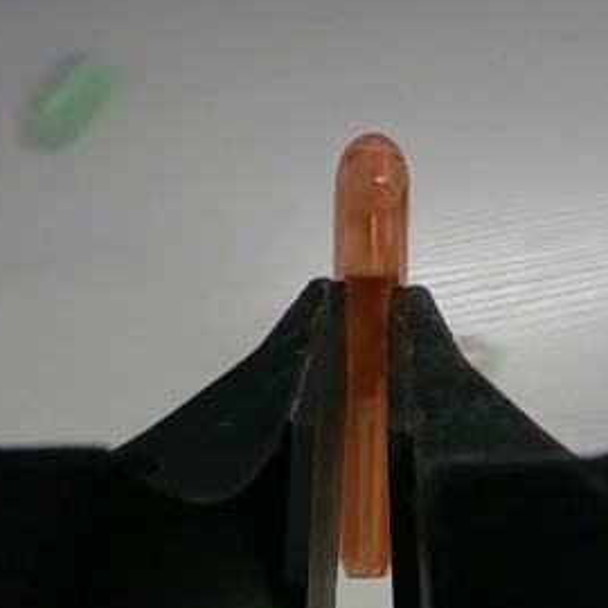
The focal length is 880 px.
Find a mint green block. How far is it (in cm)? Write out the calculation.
Location: (73, 100)
Edge pixels: (24, 144), (104, 64)
Size in the image = sqrt((104 - 24)^2 + (144 - 64)^2) = 113 px
Actual size: about 5.5 cm
Distance from the camera = focal length * actual size / size in the image = 880 * 5.5 / 113 = 42.8 cm
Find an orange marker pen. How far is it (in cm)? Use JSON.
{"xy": [370, 215], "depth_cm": 14.6}
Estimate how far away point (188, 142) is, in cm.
44.6
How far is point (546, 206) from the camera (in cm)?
47.0
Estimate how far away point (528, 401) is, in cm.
43.4
